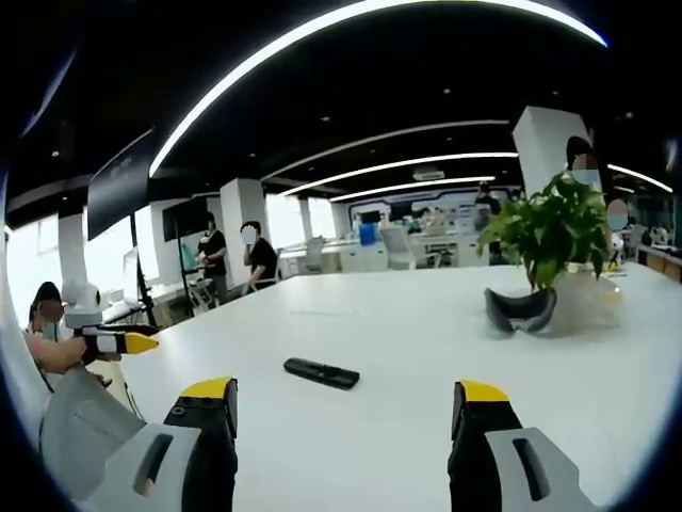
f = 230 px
Question: Now find how far the surface at (184, 372) is from the surface at (203, 139).
A) 1112 millimetres
B) 1826 millimetres
C) 2998 millimetres
D) 4921 millimetres
Answer: C

Question: Looking at this photo, would you say the surface at (494, 285) is nearer to the camera than the surface at (450, 360)?
A) Yes
B) No
Answer: B

Question: Range to the surface at (203, 139)?
A) 1215 millimetres
B) 2106 millimetres
Answer: B

Question: Would the surface at (226, 307) be more than 400 millimetres from the camera in this shot?
A) Yes
B) No
Answer: A

Question: What distance separates the surface at (184, 372) from the camera?
A) 583 millimetres
B) 376 millimetres
Answer: B

Question: Checking: how far is the surface at (499, 121) from my camera right now?
A) 3332 millimetres
B) 2070 millimetres
Answer: B

